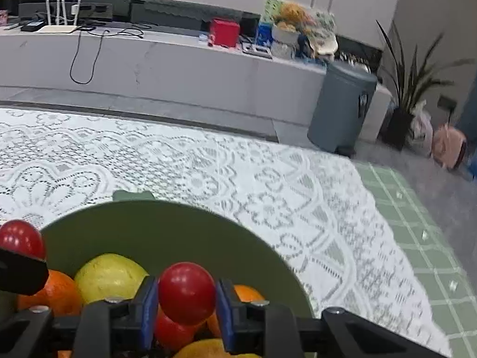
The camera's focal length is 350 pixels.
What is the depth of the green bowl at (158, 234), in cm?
24.7
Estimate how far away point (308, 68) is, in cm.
156.0
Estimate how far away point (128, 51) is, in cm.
155.9
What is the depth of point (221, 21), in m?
1.61
